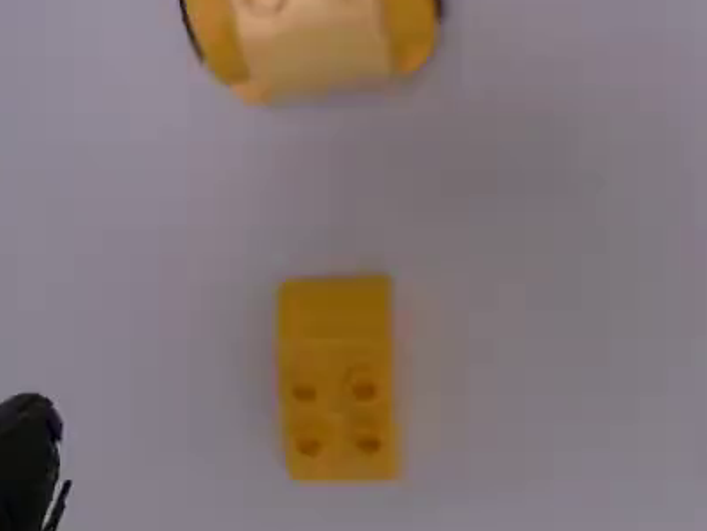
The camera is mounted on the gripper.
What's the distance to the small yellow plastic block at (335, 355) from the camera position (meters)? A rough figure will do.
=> 0.17m
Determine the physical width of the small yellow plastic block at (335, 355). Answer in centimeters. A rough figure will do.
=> 3cm
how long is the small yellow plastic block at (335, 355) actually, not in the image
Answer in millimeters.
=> 51mm
